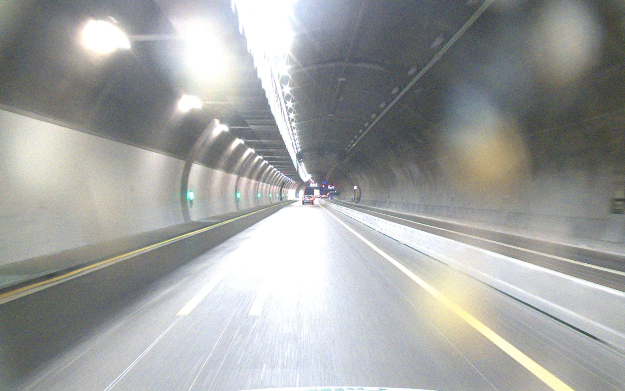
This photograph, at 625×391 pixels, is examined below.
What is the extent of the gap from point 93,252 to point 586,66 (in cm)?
1546

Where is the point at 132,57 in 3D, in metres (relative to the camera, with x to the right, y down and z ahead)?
(-4.96, -3.44, 14.09)

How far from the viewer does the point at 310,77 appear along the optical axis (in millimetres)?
29727

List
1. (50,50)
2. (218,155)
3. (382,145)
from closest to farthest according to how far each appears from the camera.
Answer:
(50,50) < (218,155) < (382,145)

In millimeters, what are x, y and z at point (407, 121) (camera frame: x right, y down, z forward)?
(6443, -4893, 37883)

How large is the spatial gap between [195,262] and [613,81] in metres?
13.2

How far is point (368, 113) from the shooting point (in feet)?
136

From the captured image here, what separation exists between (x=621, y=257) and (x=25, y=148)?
1488 cm

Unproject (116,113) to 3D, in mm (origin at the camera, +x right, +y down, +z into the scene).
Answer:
(-5946, -2219, 15537)

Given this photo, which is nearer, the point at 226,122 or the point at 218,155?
the point at 226,122

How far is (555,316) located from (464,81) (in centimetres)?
1899

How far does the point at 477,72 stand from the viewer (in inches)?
887

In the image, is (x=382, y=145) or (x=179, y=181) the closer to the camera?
(x=179, y=181)

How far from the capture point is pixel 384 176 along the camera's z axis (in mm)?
68524

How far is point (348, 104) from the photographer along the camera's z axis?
39742mm

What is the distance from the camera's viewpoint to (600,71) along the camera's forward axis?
16103 millimetres

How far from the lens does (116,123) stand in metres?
16.0

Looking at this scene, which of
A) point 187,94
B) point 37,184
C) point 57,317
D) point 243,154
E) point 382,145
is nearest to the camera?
point 57,317

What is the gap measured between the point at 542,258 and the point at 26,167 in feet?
41.4

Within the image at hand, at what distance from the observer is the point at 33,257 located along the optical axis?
38.3ft

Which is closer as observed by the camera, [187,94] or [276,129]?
[187,94]

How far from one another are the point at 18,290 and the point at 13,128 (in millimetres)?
4021

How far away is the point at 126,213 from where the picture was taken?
18.2 metres
